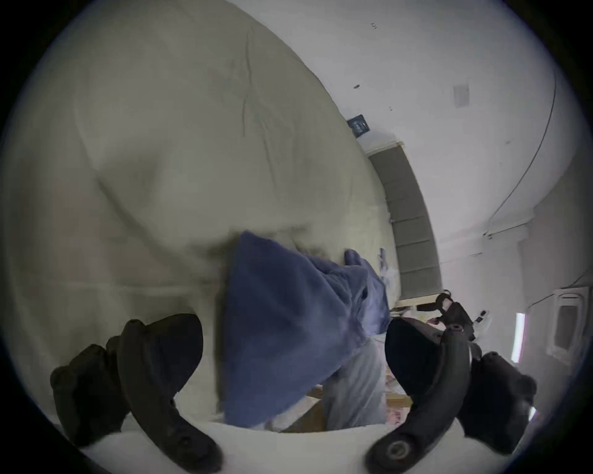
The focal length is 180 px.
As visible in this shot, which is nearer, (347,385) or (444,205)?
(347,385)

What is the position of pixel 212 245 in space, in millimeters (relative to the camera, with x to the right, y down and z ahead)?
(-58, 5, 110)

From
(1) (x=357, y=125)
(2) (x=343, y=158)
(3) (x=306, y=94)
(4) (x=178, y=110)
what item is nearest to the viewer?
(4) (x=178, y=110)

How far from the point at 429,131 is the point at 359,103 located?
0.695 m

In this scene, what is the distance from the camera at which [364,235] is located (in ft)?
1.613

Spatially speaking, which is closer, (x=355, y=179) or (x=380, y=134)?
(x=355, y=179)

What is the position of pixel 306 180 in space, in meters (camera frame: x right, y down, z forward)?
(0.014, -0.083, 0.247)

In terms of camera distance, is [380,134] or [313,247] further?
[380,134]

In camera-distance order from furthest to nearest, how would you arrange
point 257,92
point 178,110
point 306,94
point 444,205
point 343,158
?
point 444,205 → point 343,158 → point 306,94 → point 257,92 → point 178,110

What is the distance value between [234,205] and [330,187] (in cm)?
24.0

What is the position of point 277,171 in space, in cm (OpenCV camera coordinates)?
(-2.2, -7.6, 19.1)

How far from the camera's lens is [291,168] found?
217 mm

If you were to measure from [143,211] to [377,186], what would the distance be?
1150mm

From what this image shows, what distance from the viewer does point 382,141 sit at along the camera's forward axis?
118.6 cm

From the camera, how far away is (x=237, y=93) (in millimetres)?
155

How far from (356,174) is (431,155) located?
1.397 meters

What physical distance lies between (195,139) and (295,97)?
306mm

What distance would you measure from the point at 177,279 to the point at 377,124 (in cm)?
145.0

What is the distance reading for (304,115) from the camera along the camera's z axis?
0.313m

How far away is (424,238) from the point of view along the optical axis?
884 millimetres

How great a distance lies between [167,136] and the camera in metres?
0.089

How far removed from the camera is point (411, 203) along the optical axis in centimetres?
97.5

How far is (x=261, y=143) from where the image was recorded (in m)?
0.176
